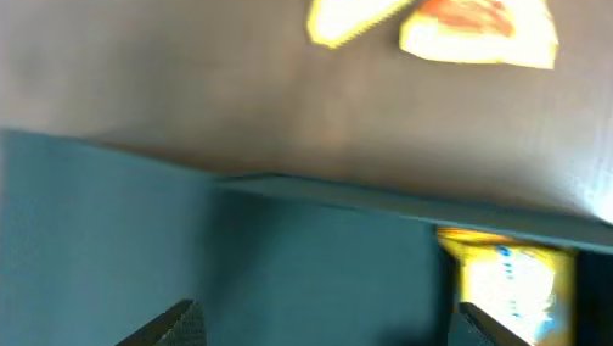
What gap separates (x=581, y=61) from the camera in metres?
0.195

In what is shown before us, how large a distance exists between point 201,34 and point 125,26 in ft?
0.193

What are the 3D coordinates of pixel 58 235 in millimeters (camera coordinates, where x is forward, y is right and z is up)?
(293, -180, -46)

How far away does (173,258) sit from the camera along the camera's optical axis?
10.42 inches

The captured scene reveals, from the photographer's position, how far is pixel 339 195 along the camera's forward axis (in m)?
0.178

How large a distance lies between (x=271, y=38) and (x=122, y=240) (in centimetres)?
17.0

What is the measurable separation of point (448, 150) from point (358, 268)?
8.4 cm

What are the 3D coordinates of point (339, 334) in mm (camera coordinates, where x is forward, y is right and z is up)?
(230, 20, -95)

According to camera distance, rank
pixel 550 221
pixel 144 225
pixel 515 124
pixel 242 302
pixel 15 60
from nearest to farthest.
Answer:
pixel 550 221, pixel 515 124, pixel 242 302, pixel 144 225, pixel 15 60

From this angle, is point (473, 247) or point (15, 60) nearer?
point (473, 247)

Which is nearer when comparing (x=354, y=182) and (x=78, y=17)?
(x=354, y=182)

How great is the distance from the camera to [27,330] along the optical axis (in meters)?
0.304

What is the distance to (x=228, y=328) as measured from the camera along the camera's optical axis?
0.827ft

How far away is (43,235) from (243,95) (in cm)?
18.8

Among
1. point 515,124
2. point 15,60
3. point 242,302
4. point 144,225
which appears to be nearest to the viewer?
point 515,124

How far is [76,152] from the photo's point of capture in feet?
0.942

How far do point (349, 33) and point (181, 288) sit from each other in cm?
19.3

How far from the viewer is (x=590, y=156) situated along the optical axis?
19.4 cm

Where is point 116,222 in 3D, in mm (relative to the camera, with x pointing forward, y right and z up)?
(278, -131, -34)

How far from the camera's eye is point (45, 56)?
0.971 feet

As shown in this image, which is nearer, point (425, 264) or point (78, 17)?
point (425, 264)

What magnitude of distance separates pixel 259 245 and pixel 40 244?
0.176 metres

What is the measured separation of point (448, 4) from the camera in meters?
0.192
